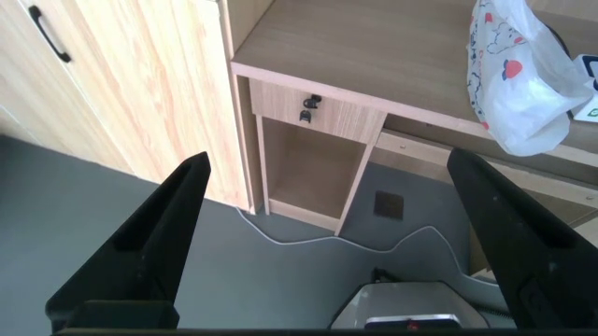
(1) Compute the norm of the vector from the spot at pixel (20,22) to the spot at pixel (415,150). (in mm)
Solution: around 879 millimetres
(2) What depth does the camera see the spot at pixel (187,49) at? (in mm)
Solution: around 581 millimetres
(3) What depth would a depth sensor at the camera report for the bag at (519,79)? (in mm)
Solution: around 429 millimetres
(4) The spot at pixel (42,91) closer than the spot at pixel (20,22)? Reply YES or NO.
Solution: NO
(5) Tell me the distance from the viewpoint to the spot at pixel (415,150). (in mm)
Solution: around 645 millimetres
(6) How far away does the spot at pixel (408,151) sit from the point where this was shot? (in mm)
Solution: around 653 millimetres
